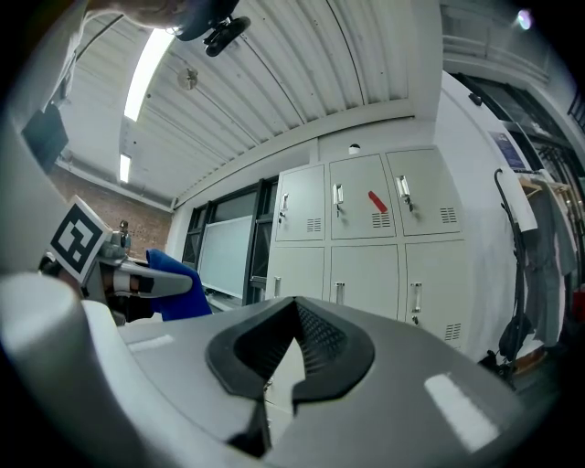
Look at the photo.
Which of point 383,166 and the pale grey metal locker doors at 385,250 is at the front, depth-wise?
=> The pale grey metal locker doors at 385,250
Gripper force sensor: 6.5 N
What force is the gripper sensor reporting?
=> 6.5 N
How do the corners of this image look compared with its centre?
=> The corners are dark and black, while the centre is brightly lit.
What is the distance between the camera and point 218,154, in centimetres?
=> Approximately 192.6 centimeters
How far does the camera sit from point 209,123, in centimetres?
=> Approximately 136.6 centimeters
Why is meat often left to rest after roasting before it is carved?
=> Resting helps the meat hold on to its juices when it is cut.
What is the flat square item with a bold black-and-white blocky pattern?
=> It is a printed fiducial marker, similar to an ArUco tag.
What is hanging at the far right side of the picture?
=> Clothes are hanging there, including something grey.
